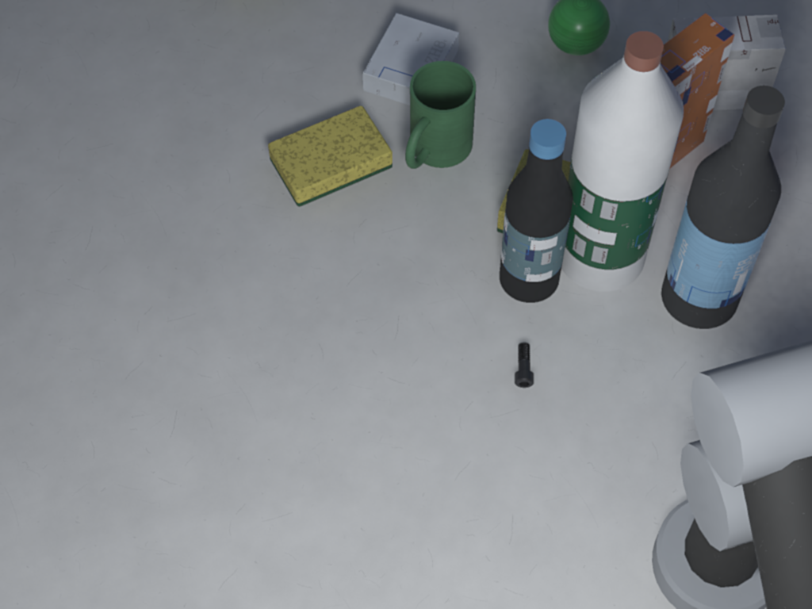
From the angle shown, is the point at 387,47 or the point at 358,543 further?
the point at 387,47

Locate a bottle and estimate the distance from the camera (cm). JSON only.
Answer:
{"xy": [537, 219], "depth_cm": 124.9}

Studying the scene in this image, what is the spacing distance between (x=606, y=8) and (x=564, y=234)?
1.114ft

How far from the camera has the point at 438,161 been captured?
144.6 cm

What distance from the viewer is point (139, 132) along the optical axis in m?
1.48

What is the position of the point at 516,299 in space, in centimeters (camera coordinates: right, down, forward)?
(10.8, -0.5, 137.1)

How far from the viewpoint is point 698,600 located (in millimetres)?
1180

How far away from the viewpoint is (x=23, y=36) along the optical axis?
1.55 m

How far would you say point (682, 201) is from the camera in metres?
1.43

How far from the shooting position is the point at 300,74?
1520mm

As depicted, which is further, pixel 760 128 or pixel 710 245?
pixel 710 245

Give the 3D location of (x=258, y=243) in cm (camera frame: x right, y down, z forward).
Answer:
(-14.9, -6.2, 140.9)

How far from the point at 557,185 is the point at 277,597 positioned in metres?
0.44

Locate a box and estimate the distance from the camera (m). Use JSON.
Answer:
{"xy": [407, 55], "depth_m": 1.494}

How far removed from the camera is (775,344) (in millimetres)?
1346

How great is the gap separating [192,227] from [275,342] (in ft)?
0.53

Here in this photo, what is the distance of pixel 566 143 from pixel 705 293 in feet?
0.84

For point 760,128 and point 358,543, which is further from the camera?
point 358,543

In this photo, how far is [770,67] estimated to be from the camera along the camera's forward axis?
1434 mm
